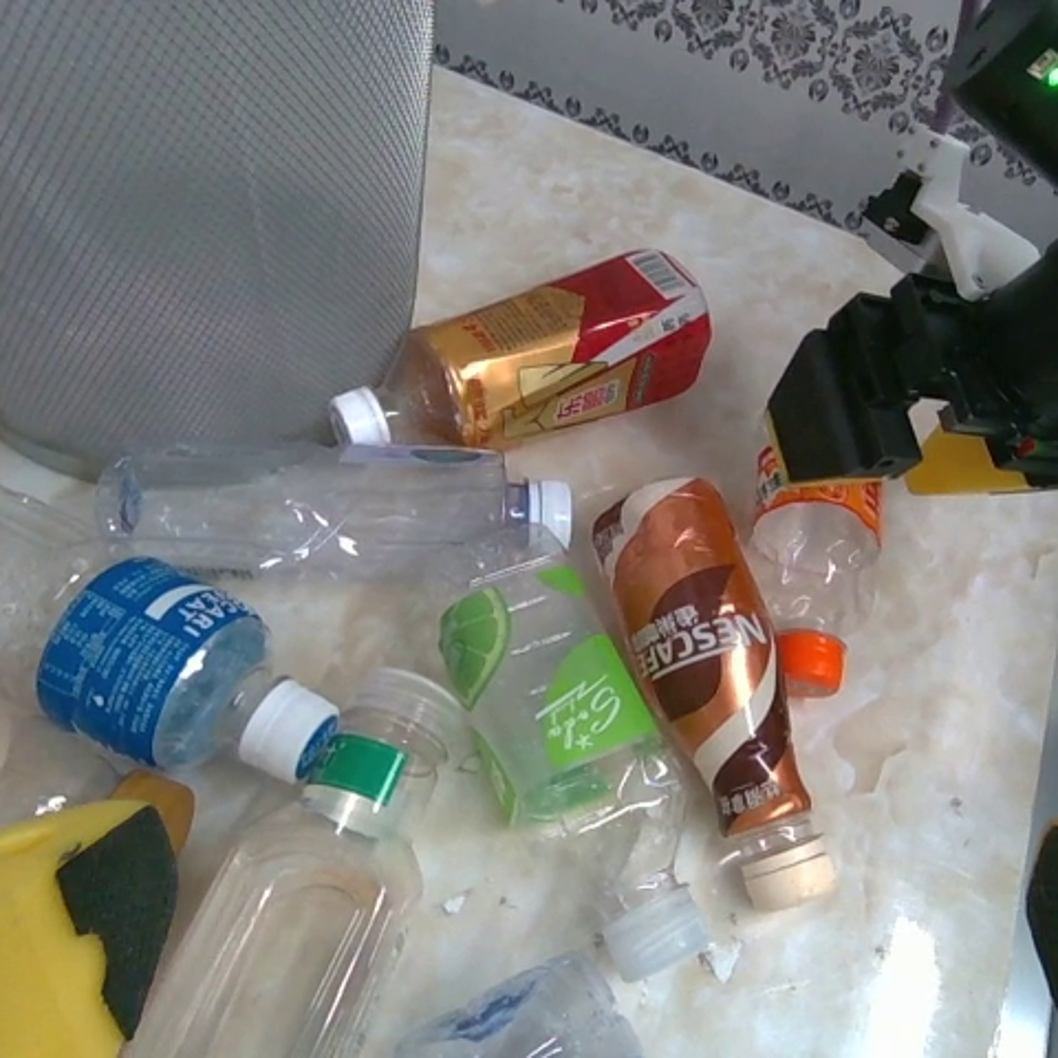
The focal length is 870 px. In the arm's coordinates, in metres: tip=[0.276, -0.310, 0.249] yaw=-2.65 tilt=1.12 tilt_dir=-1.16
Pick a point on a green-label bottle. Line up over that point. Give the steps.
Green-label bottle: pixel (554, 706)
Spot straight below the gripper: below the picture
Gap right in the picture ≈ 0.012 m
Gap up in the picture ≈ 0.101 m
Picture right, in the arm's axes = (cos(yaw), sin(yaw)) = (cos(-2.65), sin(-2.65)) = (-0.882, -0.472)
Picture up, in the arm's axes = (-sin(yaw), cos(yaw)) = (0.472, -0.882)
Move = gap right × picture right + gap up × picture up = 0.012 × (-0.882, -0.472) + 0.101 × (0.472, -0.882) = (0.037, -0.095) m
Target = tip + move = (0.276, -0.310) + (0.037, -0.095) = (0.313, -0.405) m
Length of the move = √(0.037² + (-0.095)²) = 0.102 m
Lined up already (within 0.02 m)? 0.102 ≥ 0.02, so no
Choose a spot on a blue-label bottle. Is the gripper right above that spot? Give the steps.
Blue-label bottle: pixel (148, 649)
Spot straight below the gripper: below the picture
Gap right in the picture ≈ -0.119 m
Gap up in the picture ≈ 0.109 m
Picture right, in the arm's axes = (cos(yaw), sin(yaw)) = (cos(-2.65), sin(-2.65)) = (-0.882, -0.472)
Picture up, in the arm's axes = (-sin(yaw), cos(yaw)) = (0.472, -0.882)
Move = gap right × picture right + gap up × picture up = -0.119 × (-0.882, -0.472) + 0.109 × (0.472, -0.882) = (0.156, -0.040) m
Target = tip + move = (0.276, -0.310) + (0.156, -0.040) = (0.432, -0.350) m
Length of the move = √(0.156² + (-0.040)²) = 0.161 m
Lined up (within 0.02 m)? 0.161 ≥ 0.02, so no
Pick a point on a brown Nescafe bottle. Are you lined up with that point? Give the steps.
Brown Nescafe bottle: pixel (708, 664)
Spot straight below the gripper: below the picture
Gap right in the picture ≈ 0.068 m
Gap up in the picture ≈ 0.126 m
Picture right, in the arm's axes = (cos(yaw), sin(yaw)) = (cos(-2.65), sin(-2.65)) = (-0.882, -0.472)
Picture up, in the arm's axes = (-sin(yaw), cos(yaw)) = (0.472, -0.882)
Move = gap right × picture right + gap up × picture up = 0.068 × (-0.882, -0.472) + 0.126 × (0.472, -0.882) = (-0.001, -0.143) m
Target = tip + move = (0.276, -0.310) + (-0.001, -0.143) = (0.275, -0.453) m
Length of the move = √((-0.001)² + (-0.143)²) = 0.143 m
Lined up (within 0.02 m)? 0.143 ≥ 0.02, so no
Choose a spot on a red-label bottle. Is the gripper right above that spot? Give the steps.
Red-label bottle: pixel (545, 364)
Spot straight below the gripper: below the picture
Gap right in the picture ≈ 0.002 m
Gap up in the picture ≈ 0.263 m
Picture right, in the arm's axes = (cos(yaw), sin(yaw)) = (cos(-2.65), sin(-2.65)) = (-0.882, -0.472)
Picture up, in the arm's axes = (-sin(yaw), cos(yaw)) = (0.472, -0.882)
Move = gap right × picture right + gap up × picture up = 0.002 × (-0.882, -0.472) + 0.263 × (0.472, -0.882) = (0.122, -0.233) m
Target = tip + move = (0.276, -0.310) + (0.122, -0.233) = (0.398, -0.543) m
Length of the move = √(0.122² + (-0.233)²) = 0.263 m
Lined up (within 0.02 m)? 0.263 ≥ 0.02, so no
